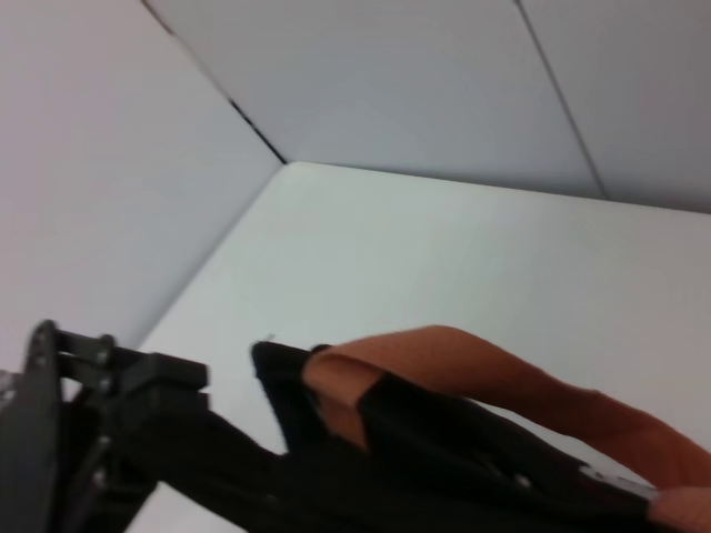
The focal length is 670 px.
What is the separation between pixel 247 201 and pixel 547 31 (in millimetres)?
456

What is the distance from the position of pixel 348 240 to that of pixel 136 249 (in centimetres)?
23.9

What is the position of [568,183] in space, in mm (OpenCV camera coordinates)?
(161, -67, 531)

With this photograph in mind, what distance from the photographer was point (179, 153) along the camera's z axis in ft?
2.392

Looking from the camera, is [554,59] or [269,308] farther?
[269,308]

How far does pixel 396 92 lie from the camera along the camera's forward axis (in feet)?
1.830

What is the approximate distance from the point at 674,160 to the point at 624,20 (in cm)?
11.4

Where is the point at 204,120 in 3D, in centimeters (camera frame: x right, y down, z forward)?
(-17.4, -16.3, 74.2)

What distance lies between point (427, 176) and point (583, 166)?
0.584 ft

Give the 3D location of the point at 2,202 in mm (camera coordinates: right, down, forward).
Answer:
(-332, -61, 627)

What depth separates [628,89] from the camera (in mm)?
415

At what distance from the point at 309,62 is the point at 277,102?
0.360 ft

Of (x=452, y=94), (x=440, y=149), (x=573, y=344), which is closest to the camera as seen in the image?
(x=573, y=344)

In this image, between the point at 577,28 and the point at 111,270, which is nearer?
the point at 577,28

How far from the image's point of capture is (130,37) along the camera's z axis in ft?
2.212

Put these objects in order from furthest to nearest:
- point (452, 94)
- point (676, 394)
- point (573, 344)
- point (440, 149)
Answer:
point (440, 149), point (452, 94), point (573, 344), point (676, 394)

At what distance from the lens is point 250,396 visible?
575 millimetres

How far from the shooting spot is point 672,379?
1.281 feet

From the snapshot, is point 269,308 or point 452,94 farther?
point 269,308

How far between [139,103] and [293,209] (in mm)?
189

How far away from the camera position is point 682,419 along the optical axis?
37.4 centimetres

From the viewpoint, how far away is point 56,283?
26.40 inches

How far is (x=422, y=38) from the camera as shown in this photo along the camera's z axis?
0.482 meters
